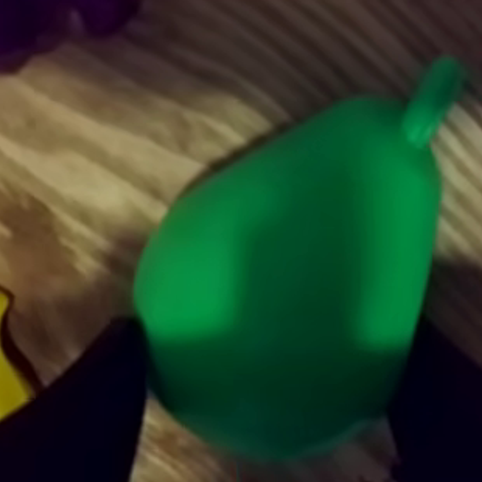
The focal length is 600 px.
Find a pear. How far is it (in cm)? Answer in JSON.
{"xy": [282, 279], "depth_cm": 11.0}
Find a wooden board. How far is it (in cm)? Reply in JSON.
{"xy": [31, 165], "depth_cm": 18.0}
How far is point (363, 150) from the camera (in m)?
0.123
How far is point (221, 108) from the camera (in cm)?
16.2
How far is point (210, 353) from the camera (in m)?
0.111
